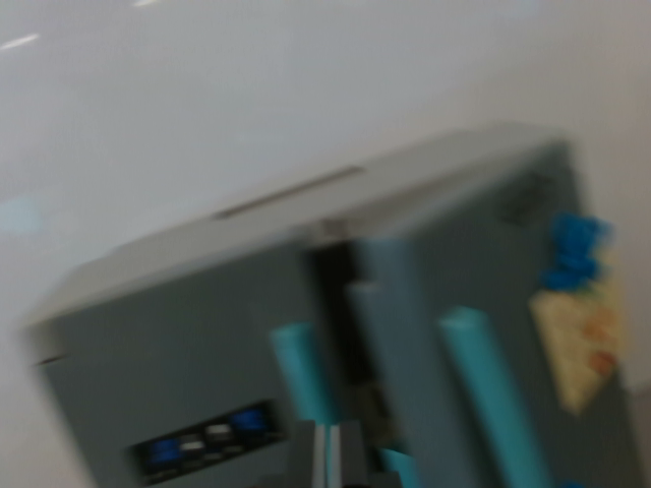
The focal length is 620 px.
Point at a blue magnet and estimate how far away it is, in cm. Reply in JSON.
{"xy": [575, 249], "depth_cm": 38.2}
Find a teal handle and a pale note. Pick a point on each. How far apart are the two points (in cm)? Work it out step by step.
Teal handle: at (493, 397), depth ≈ 30.7 cm
Pale note: at (585, 341), depth ≈ 39.0 cm
Gap in the image plane ≈ 8.0 cm
Depth gap = 39.0 − 30.7 = 8.3 cm
Total distance = √(gap in the image plane² + depth gap²) = √(8.0² + 8.3²) = 11.5 cm
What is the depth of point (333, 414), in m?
0.368
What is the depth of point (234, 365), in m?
0.367
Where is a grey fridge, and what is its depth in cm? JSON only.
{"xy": [183, 346], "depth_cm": 36.2}
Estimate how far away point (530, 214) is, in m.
0.365
